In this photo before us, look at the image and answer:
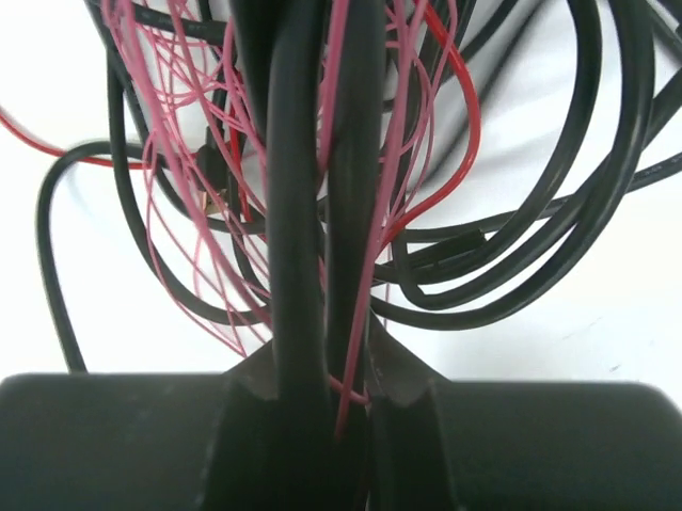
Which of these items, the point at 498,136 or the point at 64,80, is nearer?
the point at 498,136

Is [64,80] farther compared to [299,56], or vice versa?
[64,80]

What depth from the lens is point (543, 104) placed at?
18.8 centimetres

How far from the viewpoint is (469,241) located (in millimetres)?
175

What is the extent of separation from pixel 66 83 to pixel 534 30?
9.08 inches

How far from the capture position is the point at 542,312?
223 mm

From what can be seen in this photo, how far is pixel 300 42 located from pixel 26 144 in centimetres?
24.3

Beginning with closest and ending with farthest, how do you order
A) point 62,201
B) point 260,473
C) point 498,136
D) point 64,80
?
point 260,473, point 498,136, point 64,80, point 62,201

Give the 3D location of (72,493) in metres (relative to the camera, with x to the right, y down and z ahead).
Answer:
(-0.019, 0.017, 0.029)

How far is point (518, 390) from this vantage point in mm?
33

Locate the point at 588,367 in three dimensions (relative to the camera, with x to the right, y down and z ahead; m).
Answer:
(0.139, 0.063, 0.231)

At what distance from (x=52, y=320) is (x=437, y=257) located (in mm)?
260

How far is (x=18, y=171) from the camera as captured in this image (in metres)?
0.241

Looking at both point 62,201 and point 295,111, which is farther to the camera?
point 62,201

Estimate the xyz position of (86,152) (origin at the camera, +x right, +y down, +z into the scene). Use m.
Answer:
(-0.138, -0.056, 0.226)

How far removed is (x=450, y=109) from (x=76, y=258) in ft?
0.772

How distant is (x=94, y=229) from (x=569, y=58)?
26.5cm

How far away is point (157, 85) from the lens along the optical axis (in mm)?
209

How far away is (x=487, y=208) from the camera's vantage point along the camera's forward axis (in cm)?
20.8

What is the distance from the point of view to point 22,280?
0.884 ft

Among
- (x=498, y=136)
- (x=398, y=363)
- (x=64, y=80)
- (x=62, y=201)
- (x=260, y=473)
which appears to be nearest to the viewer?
(x=260, y=473)

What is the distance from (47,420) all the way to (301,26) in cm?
6.0

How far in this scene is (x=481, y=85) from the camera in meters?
0.188
